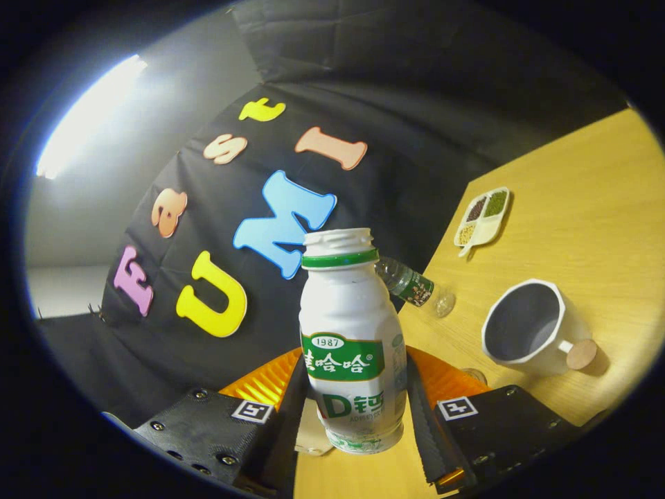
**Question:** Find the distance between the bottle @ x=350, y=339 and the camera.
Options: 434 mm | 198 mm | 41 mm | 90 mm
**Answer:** 90 mm

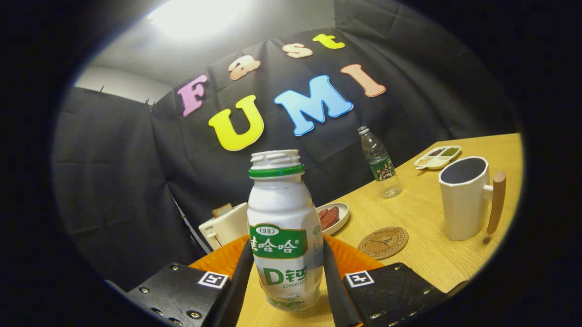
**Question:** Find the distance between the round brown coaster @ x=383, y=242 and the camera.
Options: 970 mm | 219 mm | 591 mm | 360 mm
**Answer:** 219 mm

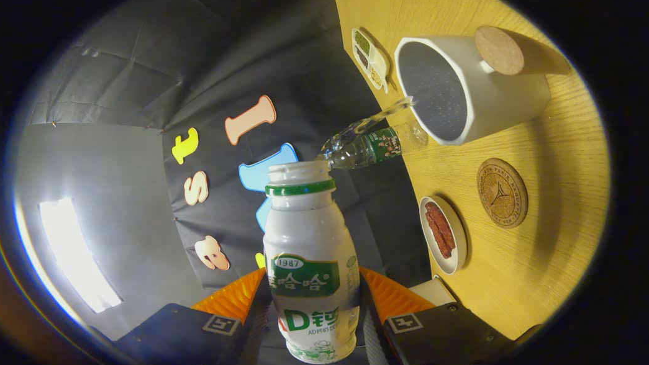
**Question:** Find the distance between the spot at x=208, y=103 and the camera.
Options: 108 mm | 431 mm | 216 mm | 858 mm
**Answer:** 858 mm

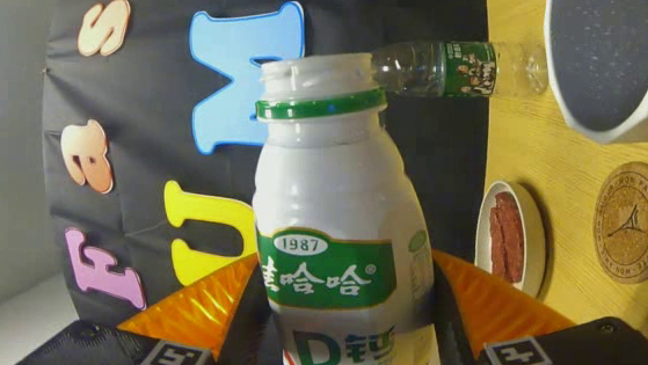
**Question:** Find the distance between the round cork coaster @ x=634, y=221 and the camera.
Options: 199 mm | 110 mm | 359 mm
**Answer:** 199 mm

